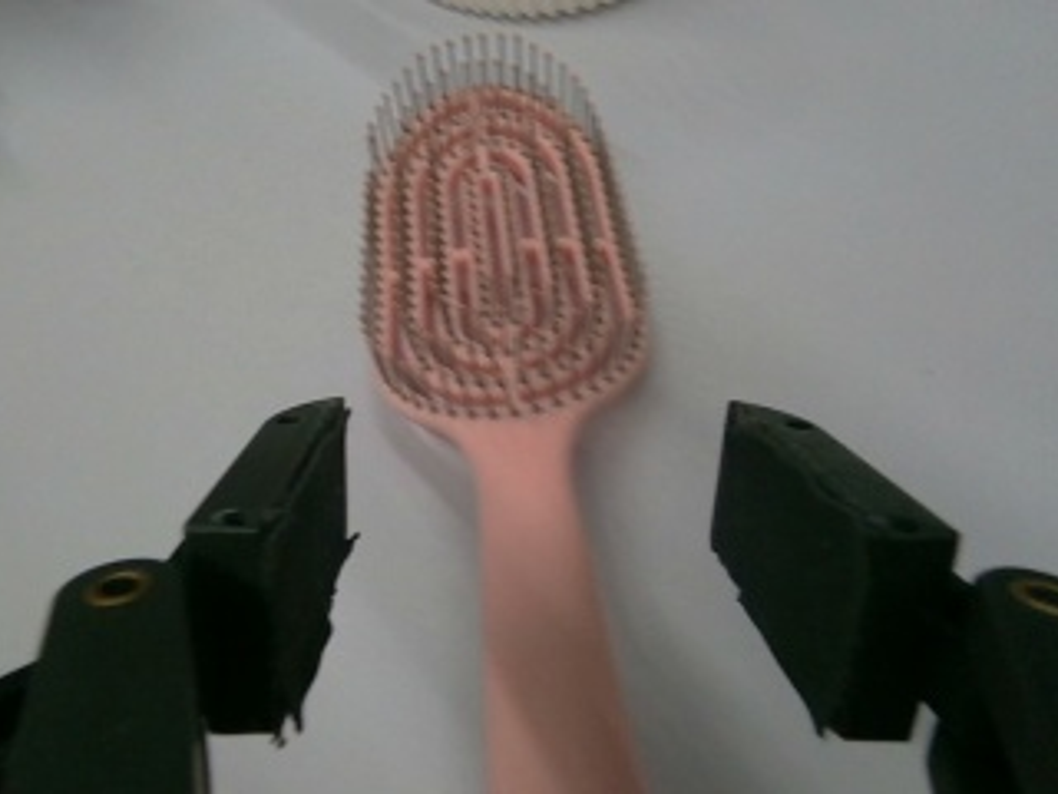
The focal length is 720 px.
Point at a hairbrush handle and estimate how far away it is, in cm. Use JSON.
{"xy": [557, 722], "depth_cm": 12.0}
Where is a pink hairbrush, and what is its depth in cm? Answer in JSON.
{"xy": [504, 302], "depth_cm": 18.4}
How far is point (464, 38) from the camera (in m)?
0.270
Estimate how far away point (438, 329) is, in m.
0.183
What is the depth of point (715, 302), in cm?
19.1
